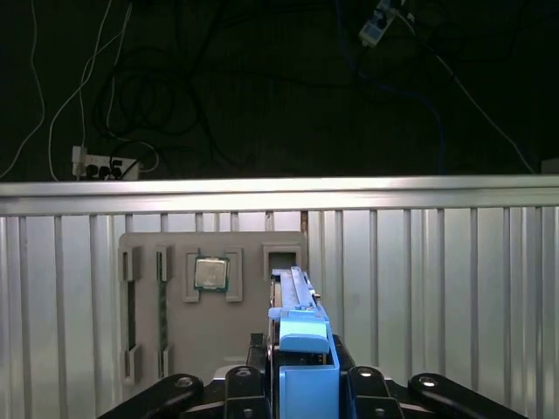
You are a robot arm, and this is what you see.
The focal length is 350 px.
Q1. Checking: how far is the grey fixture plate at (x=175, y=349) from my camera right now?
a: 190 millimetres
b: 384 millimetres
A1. b

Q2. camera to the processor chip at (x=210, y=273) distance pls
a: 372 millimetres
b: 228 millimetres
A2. a

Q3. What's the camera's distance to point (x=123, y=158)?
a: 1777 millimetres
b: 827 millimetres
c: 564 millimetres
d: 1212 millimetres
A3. d

